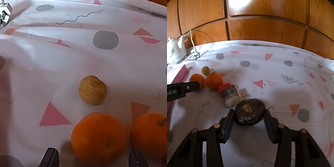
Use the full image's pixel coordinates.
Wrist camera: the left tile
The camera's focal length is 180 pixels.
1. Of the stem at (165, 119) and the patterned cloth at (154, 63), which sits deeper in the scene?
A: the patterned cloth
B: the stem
A
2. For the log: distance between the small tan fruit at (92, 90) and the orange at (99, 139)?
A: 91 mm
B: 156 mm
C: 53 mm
C
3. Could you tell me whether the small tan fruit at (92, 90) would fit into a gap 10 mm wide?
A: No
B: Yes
A
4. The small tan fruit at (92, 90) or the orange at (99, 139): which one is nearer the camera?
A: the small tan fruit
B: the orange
B
